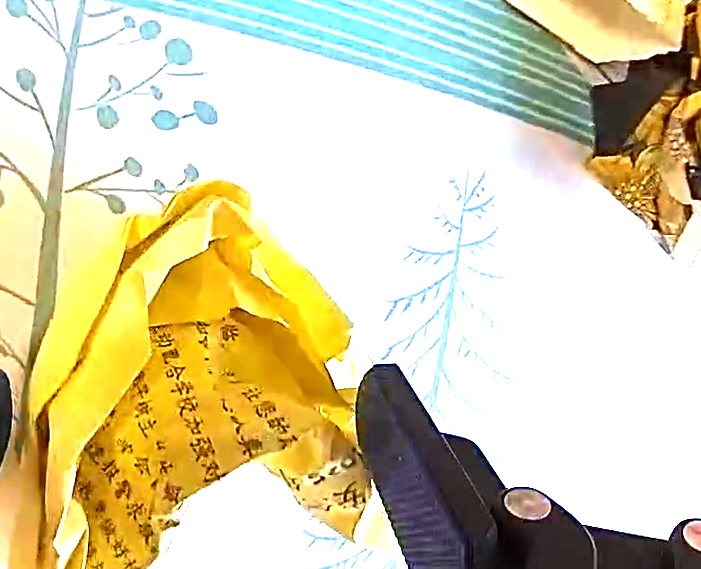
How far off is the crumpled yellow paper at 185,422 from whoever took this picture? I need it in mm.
103 mm
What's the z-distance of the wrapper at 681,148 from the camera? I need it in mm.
151 mm
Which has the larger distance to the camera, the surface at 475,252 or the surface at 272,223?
the surface at 475,252
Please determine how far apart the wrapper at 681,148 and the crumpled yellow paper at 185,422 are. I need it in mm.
136 mm
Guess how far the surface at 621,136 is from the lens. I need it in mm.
165 mm
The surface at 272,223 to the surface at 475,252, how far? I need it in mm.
51 mm
